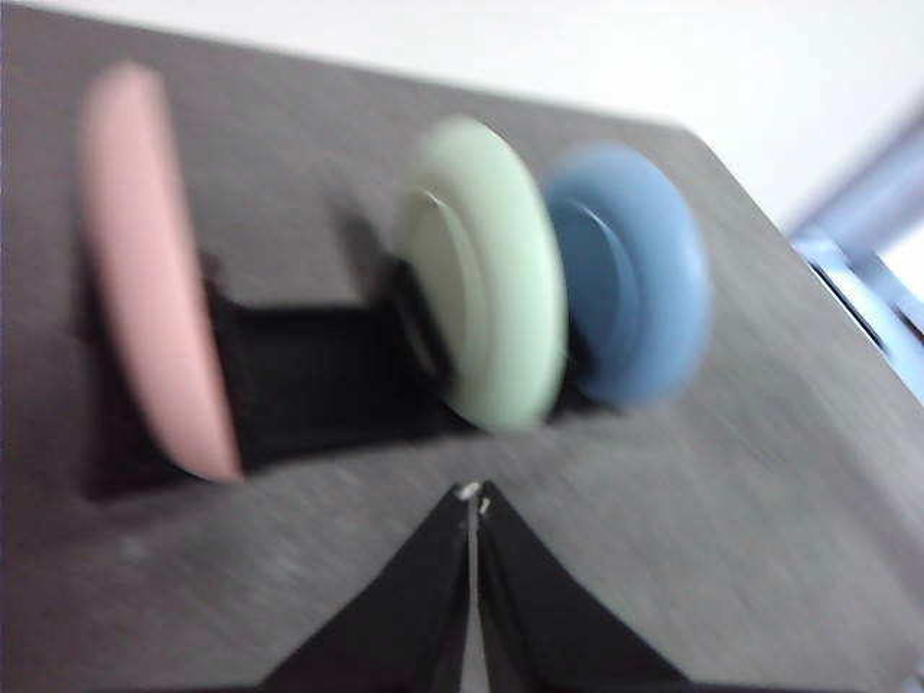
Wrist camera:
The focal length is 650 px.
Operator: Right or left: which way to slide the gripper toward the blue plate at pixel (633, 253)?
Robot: right
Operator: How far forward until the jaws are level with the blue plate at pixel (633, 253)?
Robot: about 25.9 centimetres
